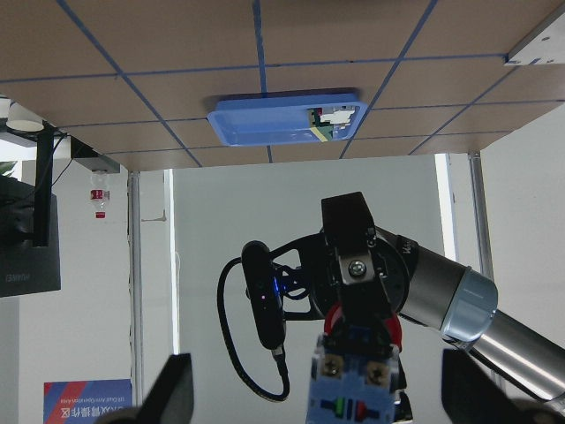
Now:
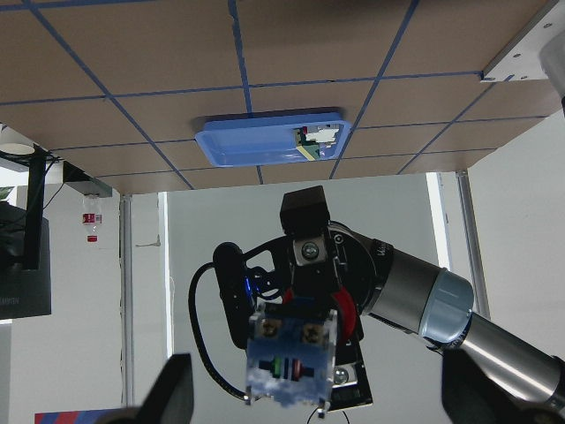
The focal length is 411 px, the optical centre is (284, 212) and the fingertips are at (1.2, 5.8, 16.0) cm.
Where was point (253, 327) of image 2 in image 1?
[316, 365]
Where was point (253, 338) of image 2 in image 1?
[315, 378]
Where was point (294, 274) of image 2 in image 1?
[340, 293]
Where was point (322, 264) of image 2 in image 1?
[370, 283]
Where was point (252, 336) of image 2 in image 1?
[314, 374]
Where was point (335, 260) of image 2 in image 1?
[382, 277]
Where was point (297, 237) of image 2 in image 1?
[341, 253]
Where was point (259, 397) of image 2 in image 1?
out of view
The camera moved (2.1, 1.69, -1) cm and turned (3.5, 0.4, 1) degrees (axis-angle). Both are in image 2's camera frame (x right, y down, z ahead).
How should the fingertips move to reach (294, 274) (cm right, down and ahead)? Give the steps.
In image 1: (340, 293)
Lens distortion: small
With the camera's turn undone = (340, 293) rotated by (-3.5, -0.4, -1) degrees = (339, 318)
Disparity in x = 339 − 294 = 45 px
Pixels from centre = 339 − 284 = 55 px
Depth = (focal length × move right − pixels from centre × move ahead) ÷ disparity = (411 × 2.1 − 55 × (-1)) ÷ 45 = (863.1 − (-55)) ÷ 45 = 918.1 ÷ 45 = 20.4 cm
Right of the camera = (x − centre x) × depth ÷ focal length = (294 − 284) × 20.4 ÷ 411 = 0.5 cm
Down from the camera = (y − centre y) × depth ÷ focal length = (274 − 212) × 20.4 ÷ 411 = 3.1 cm
From the fingertips = (right, down, depth) − fingertips = (0.5, 3.1, 20.4) − (1.2, 5.8, 16.0) = (-0.7, -2.7, 4.4) cm
Between the fingers? no
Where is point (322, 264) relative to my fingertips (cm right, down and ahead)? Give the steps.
In image 1: (370, 283)
Lens distortion: small
With the camera's turn undone = (370, 283) rotated by (-3.5, -0.4, -1) degrees = (370, 308)
Disparity in x = 370 − 322 = 48 px
Pixels from centre = 370 − 284 = 86 px
Depth = (focal length × move right − pixels from centre × move ahead) ÷ disparity = (411 × 2.1 − 86 × (-1)) ÷ 48 = (863.1 − (-86)) ÷ 48 = 949.1 ÷ 48 = 19.8 cm
Right of the camera = (x − centre x) × depth ÷ focal length = (322 − 284) × 19.8 ÷ 411 = 1.8 cm
Down from the camera = (y − centre y) × depth ÷ focal length = (264 − 212) × 19.8 ÷ 411 = 2.5 cm
From the fingertips = (right, down, depth) − fingertips = (1.8, 2.5, 19.8) − (1.2, 5.8, 16.0) = (0.6, -3.3, 3.8) cm
Between the fingers? no
